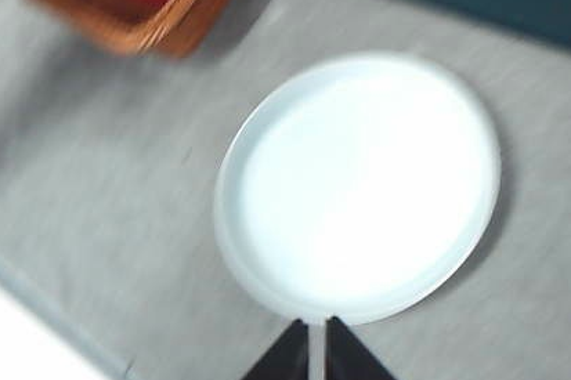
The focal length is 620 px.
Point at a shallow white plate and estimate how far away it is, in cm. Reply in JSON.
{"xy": [360, 180], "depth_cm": 41.0}
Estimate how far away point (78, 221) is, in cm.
48.5
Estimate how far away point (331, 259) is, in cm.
39.6
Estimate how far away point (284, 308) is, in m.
0.384
